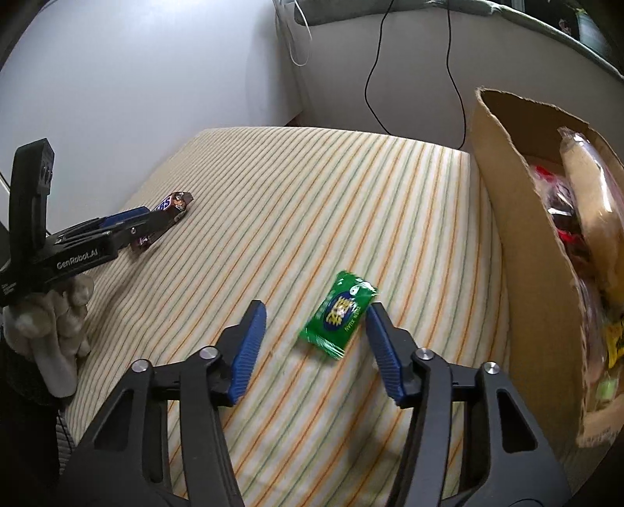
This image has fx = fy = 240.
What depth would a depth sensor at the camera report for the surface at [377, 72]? It's about 39.2 centimeters away.
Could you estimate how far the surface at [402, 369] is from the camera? That's 6.9 centimeters.
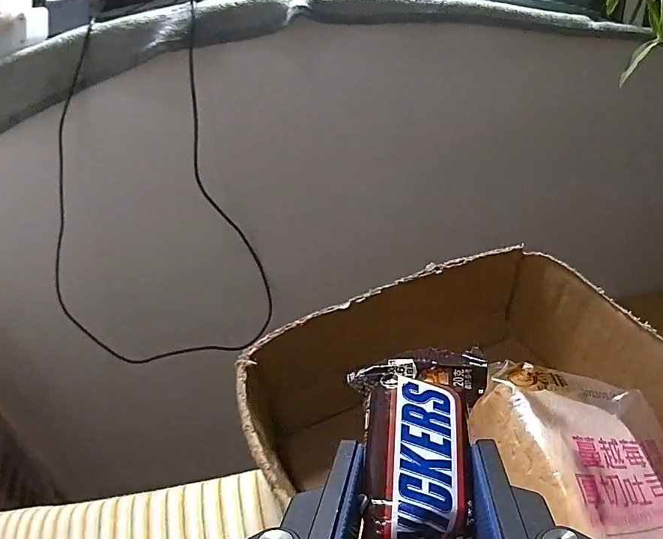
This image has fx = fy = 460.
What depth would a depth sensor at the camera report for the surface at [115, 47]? It's about 34.5 centimeters away.
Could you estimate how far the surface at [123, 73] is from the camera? That's 35.8 centimeters.
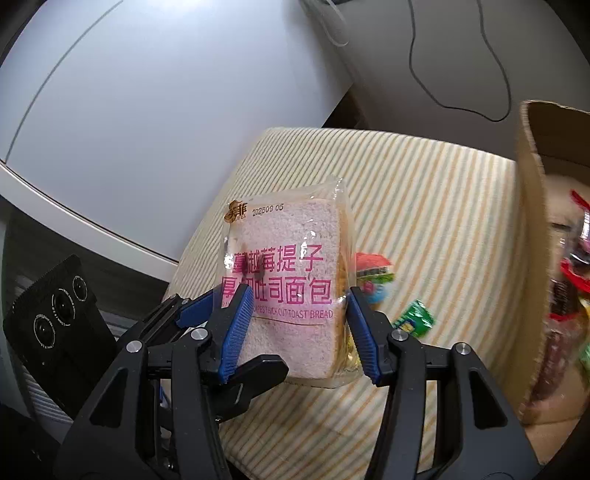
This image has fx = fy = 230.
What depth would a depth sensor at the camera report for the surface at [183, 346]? It's about 6.6 centimeters away.
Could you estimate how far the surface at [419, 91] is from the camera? That's 39.1 centimeters.
